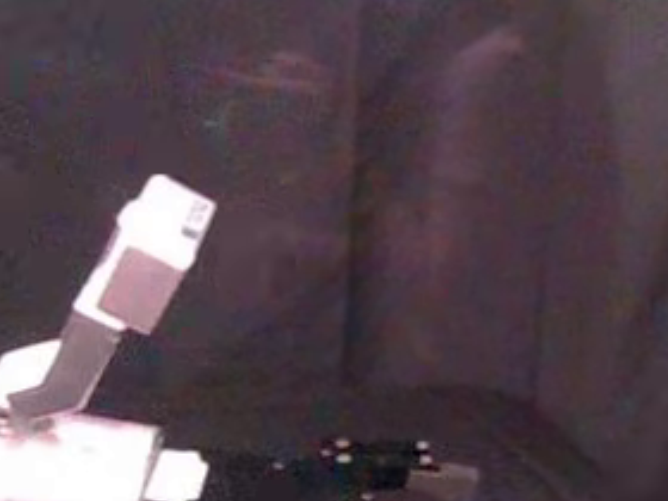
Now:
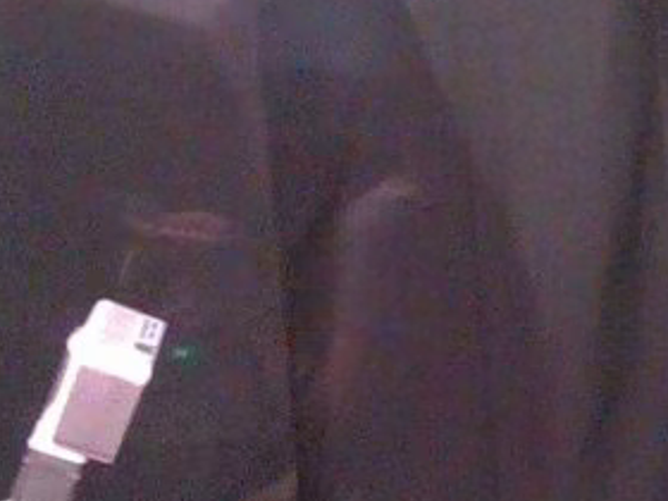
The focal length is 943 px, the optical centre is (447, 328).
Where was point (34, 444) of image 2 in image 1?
[80, 306]
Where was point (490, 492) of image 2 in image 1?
[530, 355]
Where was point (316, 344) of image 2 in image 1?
[382, 186]
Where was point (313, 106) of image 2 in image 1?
out of view
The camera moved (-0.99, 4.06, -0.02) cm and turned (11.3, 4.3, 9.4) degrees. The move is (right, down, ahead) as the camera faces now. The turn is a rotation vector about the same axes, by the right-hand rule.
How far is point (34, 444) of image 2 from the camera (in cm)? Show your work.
In image 1: (80, 306)
Lens distortion: small
Without the rotation = (80, 306) rotated by (-11.3, -4.3, -9.4) degrees = (4, 566)
Parallax in y = 566 − 444 = 122 px
Pixels from centre = 566 − 328 = 238 px
Depth = (focal length × move down − pixels from centre × move ahead) / parallax = (943 × 4.06 − 238 × (-0.02)) / 122 = (3828.58 − (-4.76)) / 122 = 3833.34 / 122 = 31.4 cm
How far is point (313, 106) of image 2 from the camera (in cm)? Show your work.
In image 1: out of view, so can't triangulate
Depth ≈ 82.2 cm
